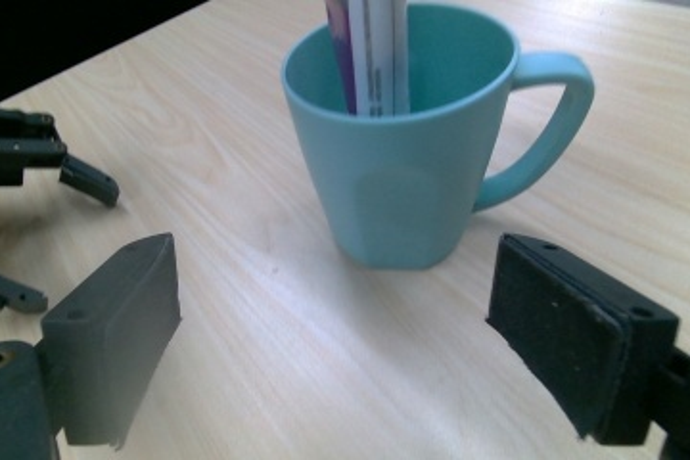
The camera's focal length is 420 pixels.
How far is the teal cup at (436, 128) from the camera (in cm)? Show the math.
Actual size ≈ 10.9 cm
Edges: (308, 166), (593, 83)
Size in the image = √((593 − 308)² + (166 − 83)²) = 297 px
Depth = focal length × actual size ÷ size in the image = 420 × 10.9 ÷ 297 = 15.4 cm
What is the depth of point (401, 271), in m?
0.21
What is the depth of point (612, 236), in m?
0.20
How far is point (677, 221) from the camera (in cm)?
20.2
